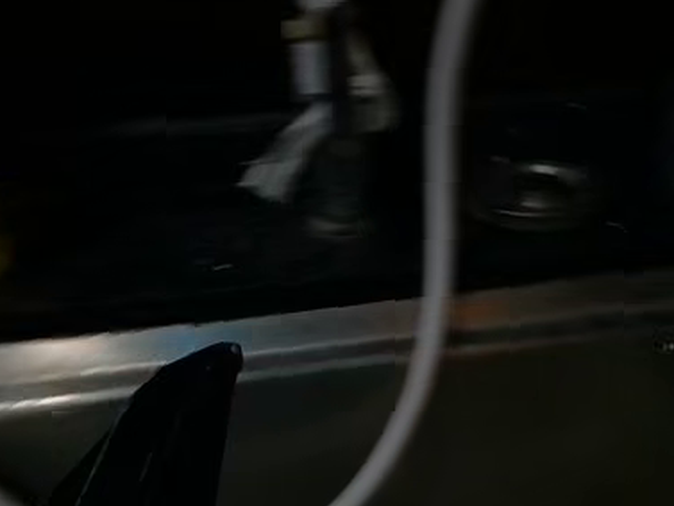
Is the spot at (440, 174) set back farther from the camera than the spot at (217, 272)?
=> nope
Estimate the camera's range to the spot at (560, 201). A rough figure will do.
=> 38 cm
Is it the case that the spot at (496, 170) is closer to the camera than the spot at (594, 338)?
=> nope
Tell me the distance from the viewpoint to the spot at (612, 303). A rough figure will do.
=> 35 cm
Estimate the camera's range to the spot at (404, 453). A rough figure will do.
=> 35 cm
